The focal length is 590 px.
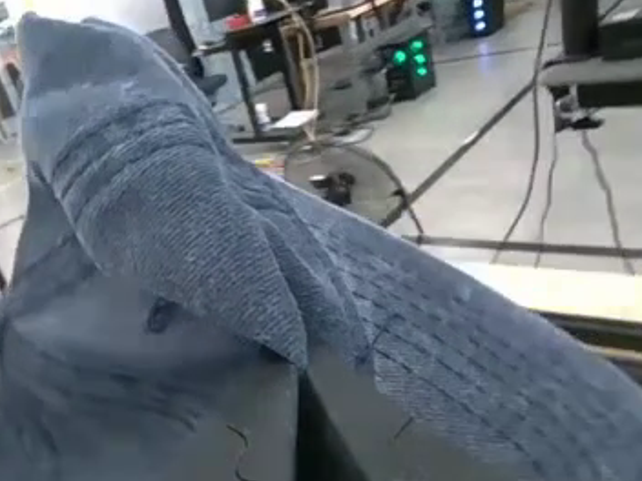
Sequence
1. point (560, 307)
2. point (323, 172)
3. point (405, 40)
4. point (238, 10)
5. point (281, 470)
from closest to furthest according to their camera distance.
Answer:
point (281, 470) < point (560, 307) < point (323, 172) < point (238, 10) < point (405, 40)

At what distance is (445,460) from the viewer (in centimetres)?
6.5

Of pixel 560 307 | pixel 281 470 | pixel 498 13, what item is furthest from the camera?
pixel 498 13

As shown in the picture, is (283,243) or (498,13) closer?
(283,243)

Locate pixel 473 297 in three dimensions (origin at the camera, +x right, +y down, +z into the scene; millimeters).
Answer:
(31, 12, 129)

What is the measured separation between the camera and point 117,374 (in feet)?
0.366

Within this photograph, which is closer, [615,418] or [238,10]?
[615,418]

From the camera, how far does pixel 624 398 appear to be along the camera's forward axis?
0.127 m

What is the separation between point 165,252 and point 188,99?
3.6 cm

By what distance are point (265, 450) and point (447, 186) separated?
326.2 centimetres

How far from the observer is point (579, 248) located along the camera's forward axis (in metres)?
2.424

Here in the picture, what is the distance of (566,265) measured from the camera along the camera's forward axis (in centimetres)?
235.3

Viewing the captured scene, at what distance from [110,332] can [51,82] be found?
0.056 metres

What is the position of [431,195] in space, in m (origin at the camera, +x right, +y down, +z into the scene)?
(0.557, -0.230, 3.200)

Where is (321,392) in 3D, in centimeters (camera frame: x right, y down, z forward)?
(0.0, 2.2, 8.5)

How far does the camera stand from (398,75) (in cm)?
504.8

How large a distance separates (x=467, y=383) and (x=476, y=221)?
108.57 inches

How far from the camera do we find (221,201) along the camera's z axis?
103 mm

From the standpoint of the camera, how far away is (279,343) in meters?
0.095

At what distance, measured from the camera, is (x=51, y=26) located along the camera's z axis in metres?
0.122

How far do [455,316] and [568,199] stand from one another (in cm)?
287.9

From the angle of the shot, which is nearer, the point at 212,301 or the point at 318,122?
the point at 212,301
